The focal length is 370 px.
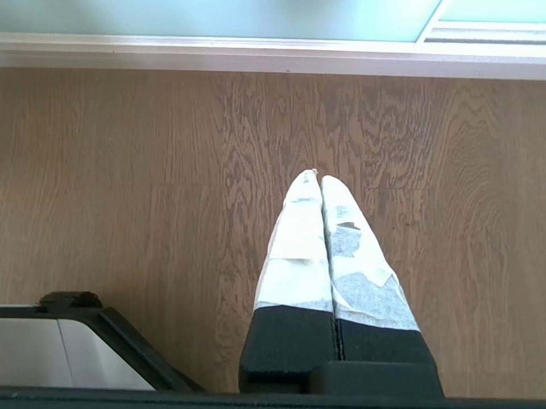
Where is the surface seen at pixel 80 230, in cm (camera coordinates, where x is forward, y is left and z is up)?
(65.6, 33.8, -4.7)

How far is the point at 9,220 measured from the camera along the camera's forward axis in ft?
2.171

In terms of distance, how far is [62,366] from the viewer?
38.0cm

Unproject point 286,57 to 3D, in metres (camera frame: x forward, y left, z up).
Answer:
(0.646, -0.024, 0.259)

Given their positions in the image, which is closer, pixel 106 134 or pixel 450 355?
pixel 450 355

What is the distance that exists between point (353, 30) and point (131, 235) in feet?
1.664

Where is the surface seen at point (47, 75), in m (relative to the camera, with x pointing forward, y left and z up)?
(0.696, 0.420, 0.242)

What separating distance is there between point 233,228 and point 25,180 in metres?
0.385

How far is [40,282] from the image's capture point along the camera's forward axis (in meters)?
0.646

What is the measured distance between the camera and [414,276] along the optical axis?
2.068ft

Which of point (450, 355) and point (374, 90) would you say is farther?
point (374, 90)

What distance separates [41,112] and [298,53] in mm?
482

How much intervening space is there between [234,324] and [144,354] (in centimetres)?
23.7

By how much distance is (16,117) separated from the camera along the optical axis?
2.254ft

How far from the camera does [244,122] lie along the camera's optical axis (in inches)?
26.60

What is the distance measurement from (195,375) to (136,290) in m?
0.175

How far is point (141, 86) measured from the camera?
689 millimetres

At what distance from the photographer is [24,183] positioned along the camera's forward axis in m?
0.670

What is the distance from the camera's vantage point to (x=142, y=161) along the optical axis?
67.1 cm

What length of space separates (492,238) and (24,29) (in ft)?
2.892
